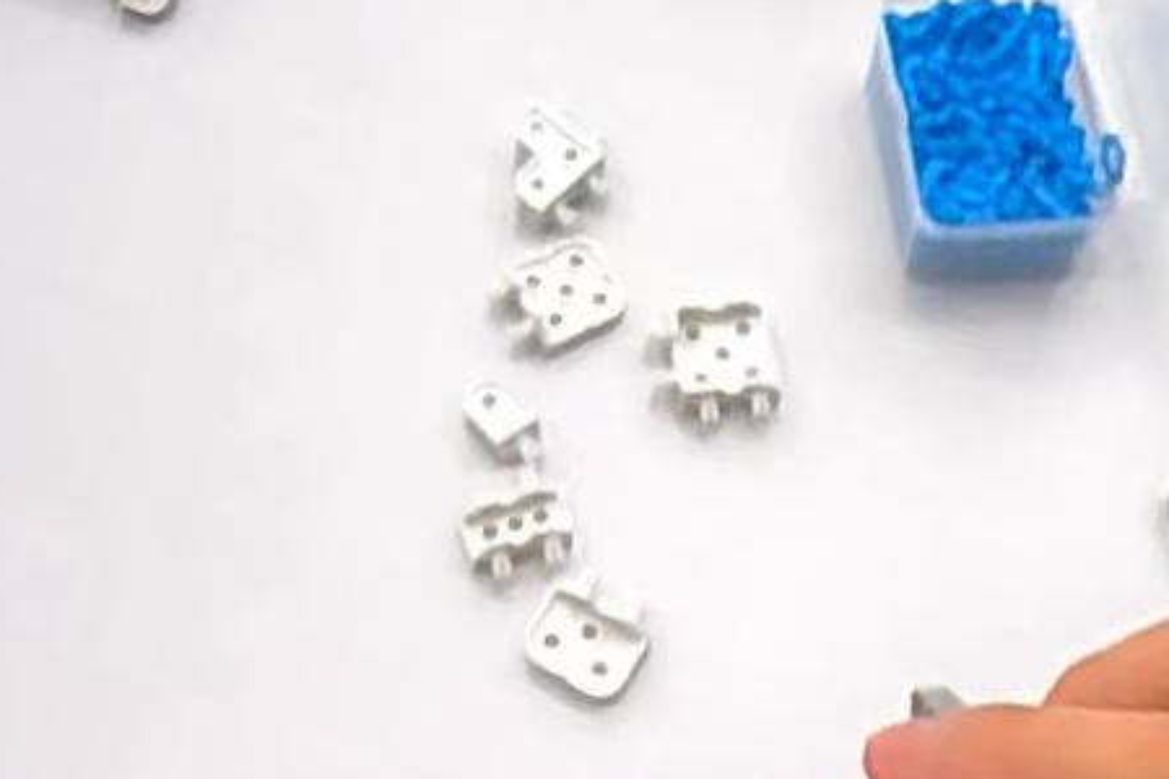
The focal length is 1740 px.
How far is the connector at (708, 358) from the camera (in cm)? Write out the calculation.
Edge pixels: (653, 365), (780, 365)
Real size: about 3.2 cm
Size in the image = 780 - 653 = 127 px
Depth = focal length * real size / size in the image = 1740 * 3.2 / 127 = 43.8 cm
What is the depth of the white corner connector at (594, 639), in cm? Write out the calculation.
Edge pixels: (537, 607), (638, 675)
Real size: about 2.8 cm
Size in the image = sqrt((638 - 537)^2 + (675 - 607)^2) = 122 px
Depth = focal length * real size / size in the image = 1740 * 2.8 / 122 = 39.9 cm
